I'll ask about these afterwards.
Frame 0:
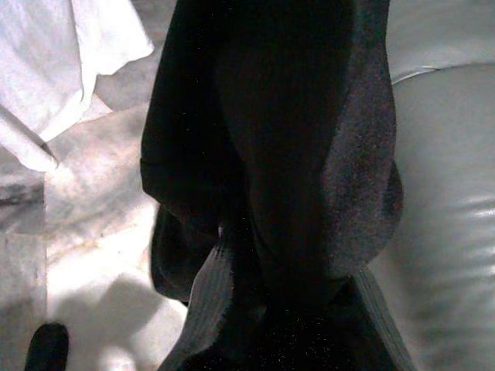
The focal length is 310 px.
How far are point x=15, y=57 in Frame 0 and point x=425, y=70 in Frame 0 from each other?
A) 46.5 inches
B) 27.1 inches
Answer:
B)
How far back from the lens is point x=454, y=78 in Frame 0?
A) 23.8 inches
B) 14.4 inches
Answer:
B)
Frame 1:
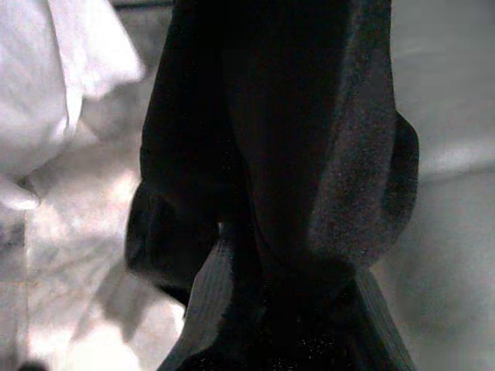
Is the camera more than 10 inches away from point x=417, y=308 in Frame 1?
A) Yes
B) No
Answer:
A)
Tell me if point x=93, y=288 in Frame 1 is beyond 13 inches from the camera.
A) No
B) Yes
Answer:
B)
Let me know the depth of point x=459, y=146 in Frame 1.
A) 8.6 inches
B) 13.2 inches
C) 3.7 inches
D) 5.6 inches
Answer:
B)
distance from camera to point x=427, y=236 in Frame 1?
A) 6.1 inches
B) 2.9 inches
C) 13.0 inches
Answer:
C)
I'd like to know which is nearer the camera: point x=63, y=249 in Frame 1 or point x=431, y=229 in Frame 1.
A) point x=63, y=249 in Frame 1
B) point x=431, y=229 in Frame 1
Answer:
B)
